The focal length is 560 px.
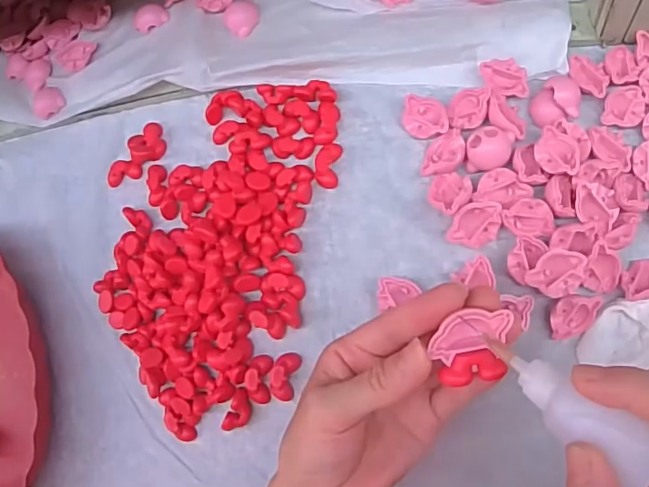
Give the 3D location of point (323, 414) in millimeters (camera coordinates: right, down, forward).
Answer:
(-3, 75, 240)

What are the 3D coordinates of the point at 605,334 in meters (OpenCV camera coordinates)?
(0.173, 0.060, 0.315)

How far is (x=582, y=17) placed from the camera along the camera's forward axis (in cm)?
34.8

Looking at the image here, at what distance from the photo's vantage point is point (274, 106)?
0.40 meters

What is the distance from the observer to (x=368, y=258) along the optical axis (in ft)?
1.19

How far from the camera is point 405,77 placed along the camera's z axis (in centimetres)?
38.1

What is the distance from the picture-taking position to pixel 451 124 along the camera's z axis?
359 millimetres

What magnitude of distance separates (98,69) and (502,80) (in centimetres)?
32.8

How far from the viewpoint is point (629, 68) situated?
13.17 inches

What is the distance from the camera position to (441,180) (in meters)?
0.36

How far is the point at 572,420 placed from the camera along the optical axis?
0.18 metres

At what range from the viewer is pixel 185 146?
41.4 cm

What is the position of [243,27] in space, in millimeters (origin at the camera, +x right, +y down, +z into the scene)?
(-67, -159, 397)
